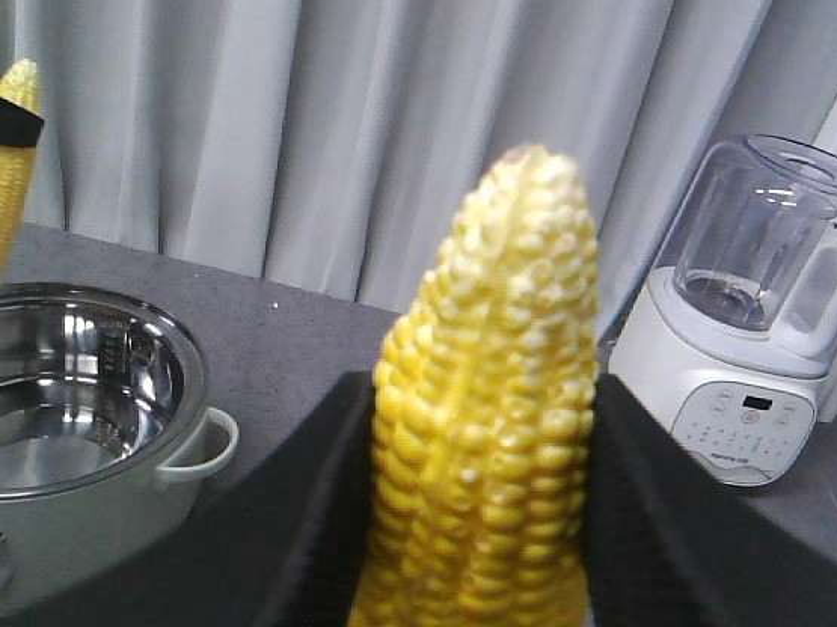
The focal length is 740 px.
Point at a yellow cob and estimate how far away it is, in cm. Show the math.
Pixel: (487, 367)
Edges: (376, 383), (593, 391)
Apparent size = sqrt((593 - 376)^2 + (391 - 383)^2) = 217 px
Actual size: about 3.2 cm
Distance from the camera = focal length * actual size / apparent size = 740 * 3.2 / 217 = 10.9 cm
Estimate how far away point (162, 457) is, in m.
0.53
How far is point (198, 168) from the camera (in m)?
0.91
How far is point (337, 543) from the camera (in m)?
0.09
